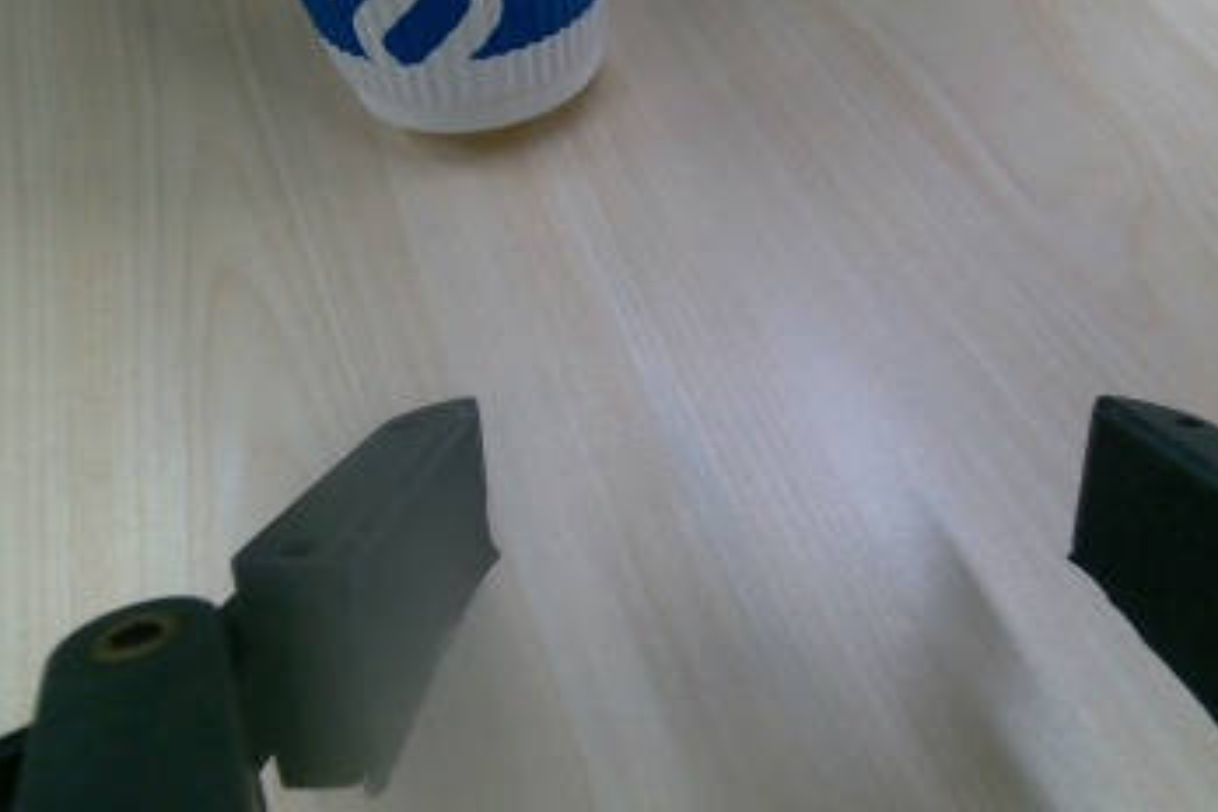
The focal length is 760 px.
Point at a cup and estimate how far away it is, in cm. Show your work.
Position in the image: (463, 50)
Edges: (330, 52), (600, 52)
Apparent size = 600 - 330 = 270 px
True size ≈ 5.3 cm
Depth = focal length · true size / apparent size = 760 · 5.3 / 270 = 14.9 cm
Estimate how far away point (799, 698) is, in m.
0.121
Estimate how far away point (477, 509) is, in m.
0.096
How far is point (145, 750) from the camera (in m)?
0.049
